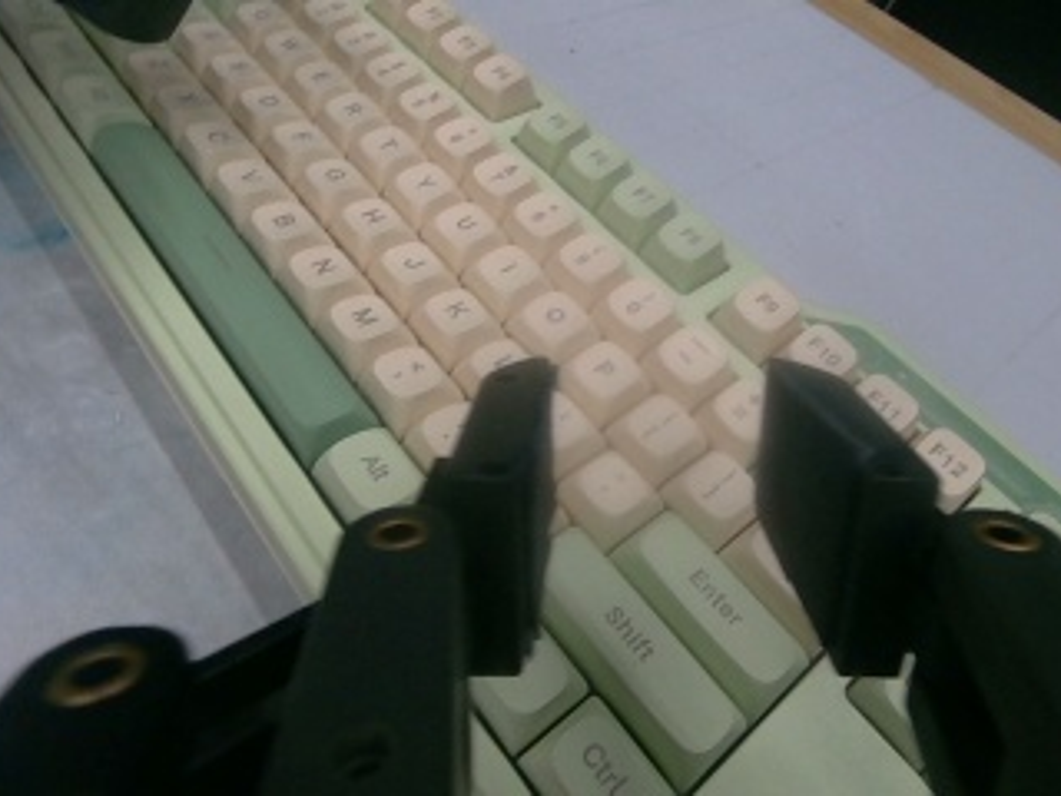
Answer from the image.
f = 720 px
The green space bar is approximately 1.6 centimeters in width.
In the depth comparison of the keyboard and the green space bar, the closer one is the green space bar.
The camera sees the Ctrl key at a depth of 12.0 centimeters.
